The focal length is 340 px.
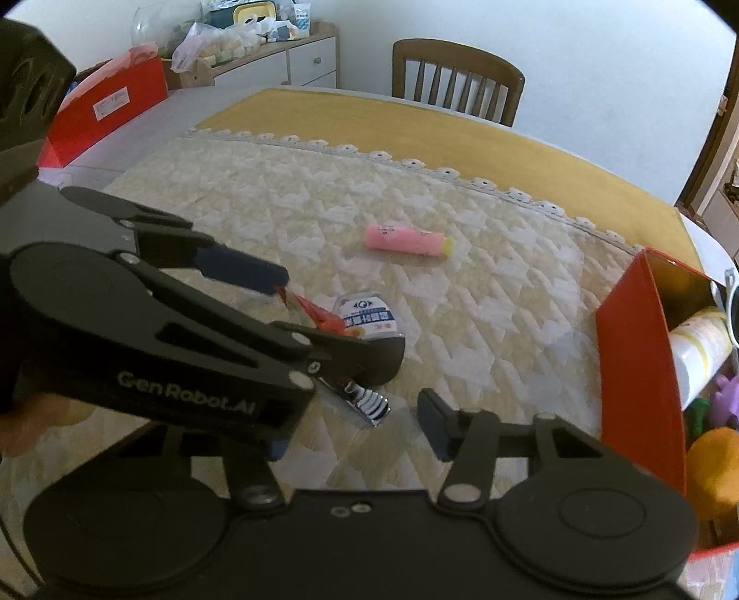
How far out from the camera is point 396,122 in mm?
364

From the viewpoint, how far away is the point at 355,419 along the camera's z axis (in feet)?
0.530

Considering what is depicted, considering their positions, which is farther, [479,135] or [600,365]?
[479,135]

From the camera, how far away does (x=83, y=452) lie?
138 mm

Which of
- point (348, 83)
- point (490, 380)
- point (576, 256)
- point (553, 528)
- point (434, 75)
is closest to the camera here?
point (553, 528)

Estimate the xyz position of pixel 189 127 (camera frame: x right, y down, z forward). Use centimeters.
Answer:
(-24.2, -26.6, 38.6)

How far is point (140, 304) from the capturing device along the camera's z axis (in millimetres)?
68

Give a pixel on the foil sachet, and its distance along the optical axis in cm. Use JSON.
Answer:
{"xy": [370, 406], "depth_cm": 16.1}

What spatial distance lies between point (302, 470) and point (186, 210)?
0.236 metres

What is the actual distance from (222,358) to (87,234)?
0.066 metres

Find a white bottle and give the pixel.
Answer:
(698,356)

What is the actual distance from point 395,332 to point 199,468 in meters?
0.120

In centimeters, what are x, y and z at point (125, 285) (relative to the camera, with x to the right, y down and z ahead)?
(-5.9, -0.8, 7.1)

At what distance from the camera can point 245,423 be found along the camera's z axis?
2.84 inches

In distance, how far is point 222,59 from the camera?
1.807ft

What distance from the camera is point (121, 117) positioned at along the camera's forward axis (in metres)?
0.437

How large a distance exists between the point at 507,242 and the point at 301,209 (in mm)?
160

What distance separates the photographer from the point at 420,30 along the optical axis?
0.762m

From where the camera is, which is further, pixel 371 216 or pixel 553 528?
pixel 371 216
